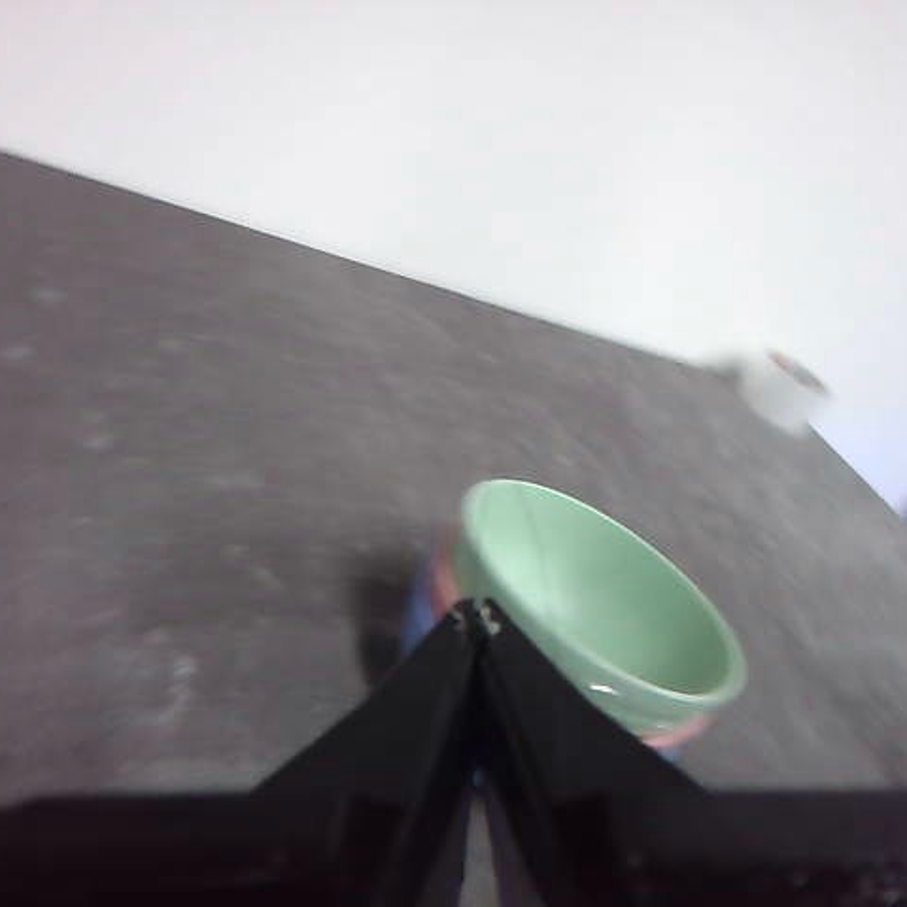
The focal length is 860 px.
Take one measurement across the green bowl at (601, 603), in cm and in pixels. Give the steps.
Real size ≈ 14.2 cm
Edge pixels: (467, 496), (719, 704)
Size in the image = sqrt((719 - 467)^2 + (704 - 496)^2) = 327 px
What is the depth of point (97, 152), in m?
0.708
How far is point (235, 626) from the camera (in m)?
0.427
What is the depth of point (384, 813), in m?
0.069
